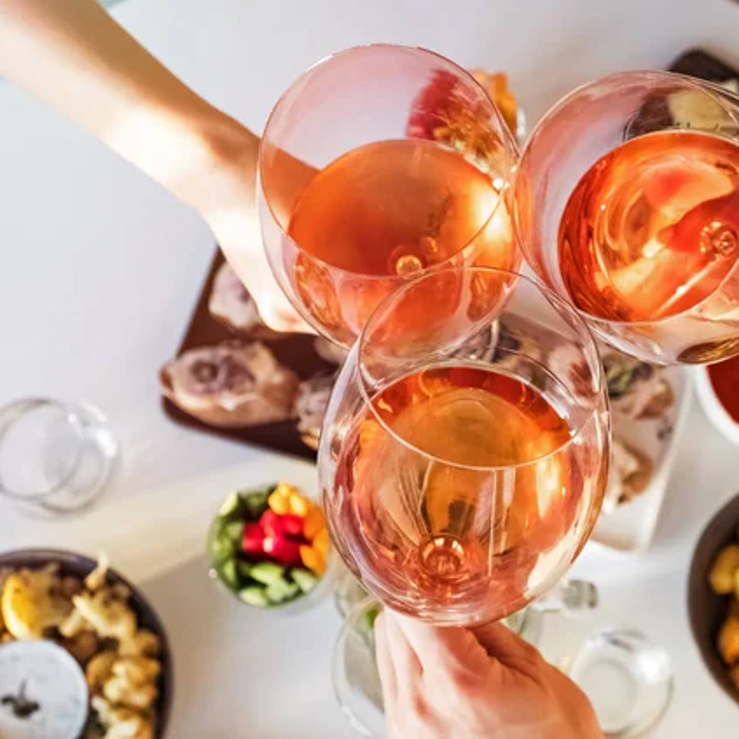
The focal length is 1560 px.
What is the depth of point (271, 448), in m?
0.89
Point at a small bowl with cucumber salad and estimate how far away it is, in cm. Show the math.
Location: (271, 547)
Endpoints: (233, 493), (310, 603)
Span in the image = √((310 − 233)² + (603 − 493)²) = 134 px
Actual span ≈ 7.3 cm
Distance = focal length × actual span ÷ span in the image = 1560 × 7.3 ÷ 134 = 85.0 cm
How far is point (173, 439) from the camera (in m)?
0.90
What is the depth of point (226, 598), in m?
0.88
